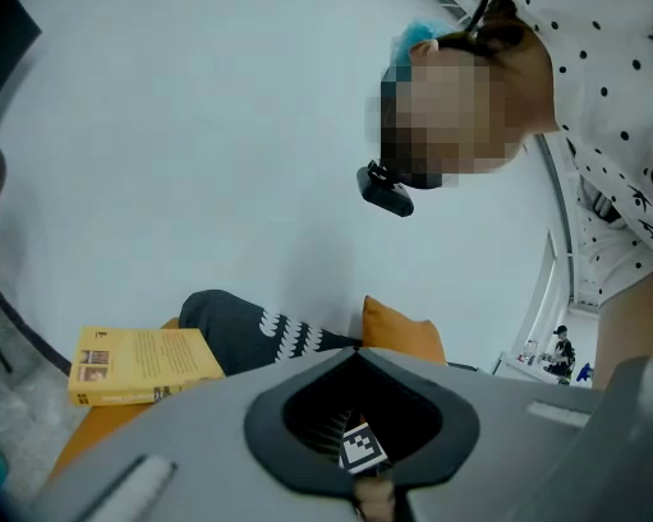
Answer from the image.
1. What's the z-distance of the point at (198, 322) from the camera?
That's 40.0 centimeters.
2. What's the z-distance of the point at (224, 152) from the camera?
That's 43.2 centimeters.
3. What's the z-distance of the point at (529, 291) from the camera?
That's 112.3 centimeters.
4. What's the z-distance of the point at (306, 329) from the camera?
That's 52.5 centimeters.
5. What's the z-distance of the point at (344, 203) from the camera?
That's 54.9 centimeters.
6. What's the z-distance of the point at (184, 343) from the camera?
That's 32.1 centimeters.
